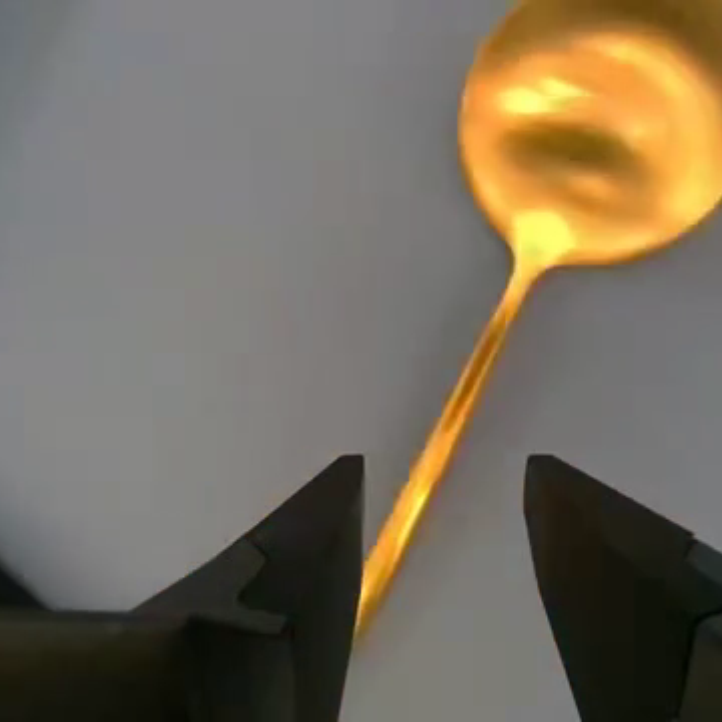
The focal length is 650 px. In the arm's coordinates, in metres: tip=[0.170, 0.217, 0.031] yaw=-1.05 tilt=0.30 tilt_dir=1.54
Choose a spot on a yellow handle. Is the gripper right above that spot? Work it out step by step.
Yellow handle: at (438, 454)
Spot straight below the gripper: (477, 408)
Offset right in the image ~ -0.009 m
Offset up in the image ~ -0.012 m
Image right, in the arm's axes = (cos(yaw), sin(yaw)) = (cos(-1.05), sin(-1.05)) = (0.498, -0.867)
Image up, in the arm's axes = (-sin(yaw), cos(yaw)) = (0.867, 0.498)
Move = offset right * image right + offset up * image up = -0.009 * (0.498, -0.867) + (-0.012) * (0.867, 0.498) = (-0.015, 0.002) m
Goal = tip + move = (0.170, 0.217) + (-0.015, 0.002) = (0.155, 0.219) m
Distance to move = sqrt((-0.015)**2 + 0.002**2) = 0.015 m
Lined up (within 0.02 m)? 0.015 < 0.02, so yes
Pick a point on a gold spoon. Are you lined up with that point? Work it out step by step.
Gold spoon: at (610, 99)
Spot straight below the gripper: (477, 408)
Offset right in the image ~ 0.027 m
Offset up in the image ~ 0.067 m
Image right, in the arm's axes = (cos(yaw), sin(yaw)) = (cos(-1.05), sin(-1.05)) = (0.498, -0.867)
Image up, in the arm's axes = (-sin(yaw), cos(yaw)) = (0.867, 0.498)
Move = offset right * image right + offset up * image up = 0.027 * (0.498, -0.867) + 0.067 * (0.867, 0.498) = (0.072, 0.010) m
Goal = tip + move = (0.170, 0.217) + (0.072, 0.010) = (0.242, 0.227) m
Distance to move = sqrt(0.072**2 + 0.010**2) = 0.073 m
Lined up (within 0.02 m)? 0.073 >= 0.02, so no
